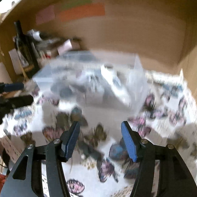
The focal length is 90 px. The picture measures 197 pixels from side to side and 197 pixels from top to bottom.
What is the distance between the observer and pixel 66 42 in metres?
0.302

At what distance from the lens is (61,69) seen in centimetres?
34.0

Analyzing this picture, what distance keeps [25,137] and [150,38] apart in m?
0.484

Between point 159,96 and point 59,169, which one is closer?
point 59,169

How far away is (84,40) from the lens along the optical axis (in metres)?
0.343

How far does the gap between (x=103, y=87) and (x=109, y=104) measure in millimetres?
45

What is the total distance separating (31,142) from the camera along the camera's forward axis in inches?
5.60

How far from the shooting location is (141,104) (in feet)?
0.564

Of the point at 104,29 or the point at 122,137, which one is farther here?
the point at 104,29

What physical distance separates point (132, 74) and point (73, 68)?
0.216m

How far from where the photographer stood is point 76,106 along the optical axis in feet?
0.683

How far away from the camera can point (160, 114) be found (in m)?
0.178

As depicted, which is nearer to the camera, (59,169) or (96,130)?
(59,169)

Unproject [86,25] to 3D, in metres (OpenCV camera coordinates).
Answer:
(-0.052, -0.296, 0.292)

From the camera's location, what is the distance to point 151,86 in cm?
24.7

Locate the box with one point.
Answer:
(96,84)

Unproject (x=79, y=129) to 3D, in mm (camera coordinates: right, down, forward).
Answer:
(-24, 37, 108)

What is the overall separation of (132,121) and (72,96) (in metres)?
0.138
